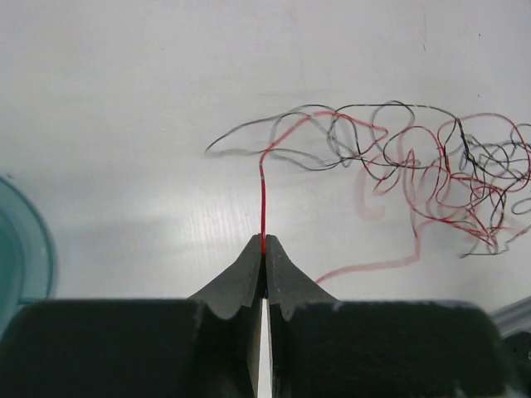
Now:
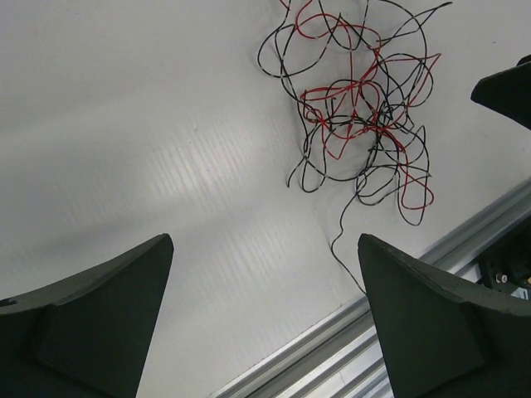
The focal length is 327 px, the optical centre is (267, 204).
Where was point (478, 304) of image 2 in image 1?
on the gripper
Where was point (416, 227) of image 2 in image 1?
hidden
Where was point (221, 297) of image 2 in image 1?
hidden
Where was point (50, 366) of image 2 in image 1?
on the gripper
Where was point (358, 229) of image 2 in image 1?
hidden
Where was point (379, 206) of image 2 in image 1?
hidden
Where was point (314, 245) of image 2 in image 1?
hidden
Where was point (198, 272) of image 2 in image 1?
hidden
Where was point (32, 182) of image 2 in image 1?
[131, 227]
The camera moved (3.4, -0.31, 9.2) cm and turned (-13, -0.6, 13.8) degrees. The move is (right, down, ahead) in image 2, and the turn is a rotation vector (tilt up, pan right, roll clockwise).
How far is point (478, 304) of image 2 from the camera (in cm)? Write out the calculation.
Same point in image 1: it moves with the camera, so can't triangulate
Estimated depth ≈ 7.1 cm
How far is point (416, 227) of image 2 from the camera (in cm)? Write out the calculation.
Same point in image 1: hidden, so can't triangulate
Estimated depth ≈ 35.5 cm
